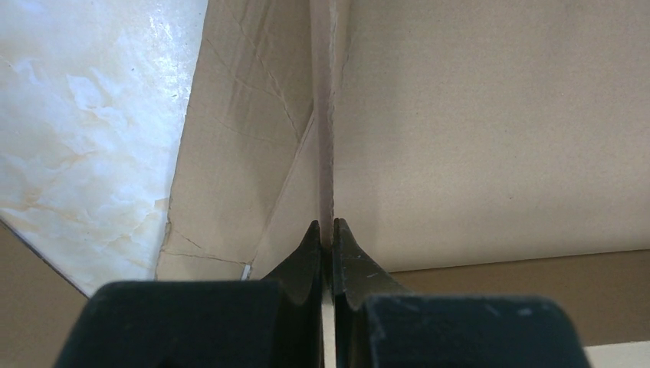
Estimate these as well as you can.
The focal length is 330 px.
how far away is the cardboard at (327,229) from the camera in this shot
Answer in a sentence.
The cardboard at (327,229) appears at a camera distance of 12.8 cm.

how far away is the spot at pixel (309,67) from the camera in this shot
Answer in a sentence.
The spot at pixel (309,67) appears at a camera distance of 15.5 cm.

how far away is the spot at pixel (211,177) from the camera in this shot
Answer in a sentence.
The spot at pixel (211,177) appears at a camera distance of 19.0 cm.

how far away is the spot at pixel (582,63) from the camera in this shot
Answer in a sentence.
The spot at pixel (582,63) appears at a camera distance of 15.3 cm.

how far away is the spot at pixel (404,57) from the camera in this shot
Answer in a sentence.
The spot at pixel (404,57) appears at a camera distance of 14.7 cm.

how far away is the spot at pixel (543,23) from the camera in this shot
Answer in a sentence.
The spot at pixel (543,23) appears at a camera distance of 14.2 cm.

